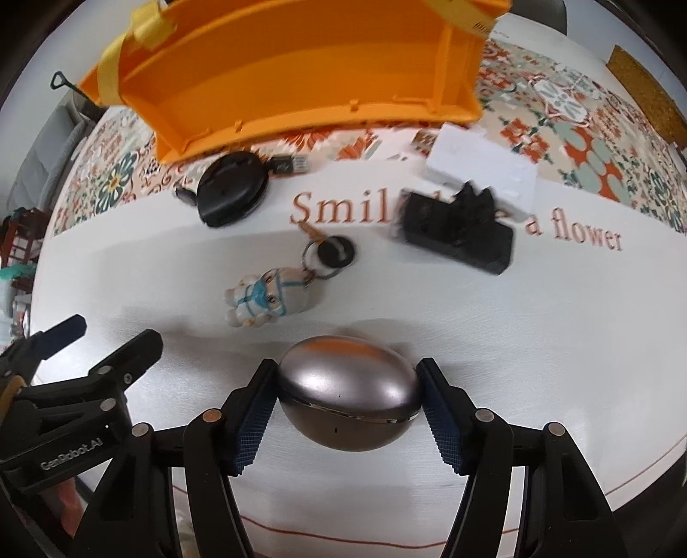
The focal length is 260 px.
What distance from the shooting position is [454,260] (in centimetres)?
14.7

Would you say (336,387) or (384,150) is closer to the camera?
(336,387)

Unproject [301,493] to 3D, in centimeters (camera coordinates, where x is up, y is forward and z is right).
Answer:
(-12.4, 13.1, -2.9)

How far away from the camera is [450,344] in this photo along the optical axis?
0.138 metres

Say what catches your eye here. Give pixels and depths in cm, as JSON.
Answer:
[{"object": "white box", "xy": [481, 165], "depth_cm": 13.9}, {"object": "silver egg-shaped case", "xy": [349, 389], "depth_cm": 9.1}, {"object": "orange bin", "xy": [301, 82], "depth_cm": 13.7}, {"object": "figurine keychain", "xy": [269, 296], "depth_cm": 13.1}, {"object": "black block-like gadget", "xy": [460, 234], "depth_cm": 12.3}, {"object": "tabletop", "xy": [537, 344], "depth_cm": 13.0}]

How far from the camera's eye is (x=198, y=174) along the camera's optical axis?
18.9 centimetres

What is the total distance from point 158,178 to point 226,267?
0.506 feet

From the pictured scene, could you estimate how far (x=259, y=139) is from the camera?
185mm

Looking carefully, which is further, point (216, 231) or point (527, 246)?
point (216, 231)

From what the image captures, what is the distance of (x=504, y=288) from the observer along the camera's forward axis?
0.140m

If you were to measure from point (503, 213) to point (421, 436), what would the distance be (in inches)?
5.83

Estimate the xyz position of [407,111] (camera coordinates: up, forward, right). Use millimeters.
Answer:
(133, 154, 43)

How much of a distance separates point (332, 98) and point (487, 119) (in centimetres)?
12.9

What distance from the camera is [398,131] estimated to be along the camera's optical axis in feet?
0.558

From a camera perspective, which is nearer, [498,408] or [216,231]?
[498,408]

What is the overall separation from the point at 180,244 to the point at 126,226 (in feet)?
0.335

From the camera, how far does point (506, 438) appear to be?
0.193 ft

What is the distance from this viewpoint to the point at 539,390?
124mm
